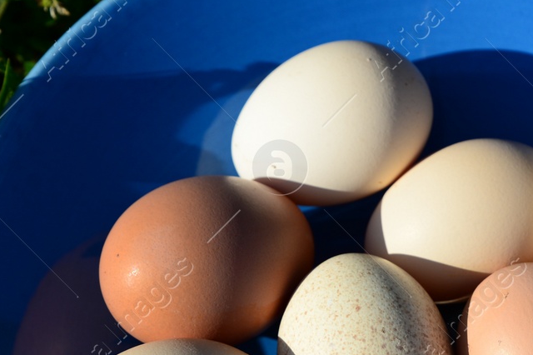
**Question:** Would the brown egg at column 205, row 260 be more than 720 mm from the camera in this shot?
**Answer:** nope

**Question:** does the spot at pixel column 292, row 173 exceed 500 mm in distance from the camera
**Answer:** nope

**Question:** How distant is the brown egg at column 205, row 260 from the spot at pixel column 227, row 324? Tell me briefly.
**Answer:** roughly 20 mm

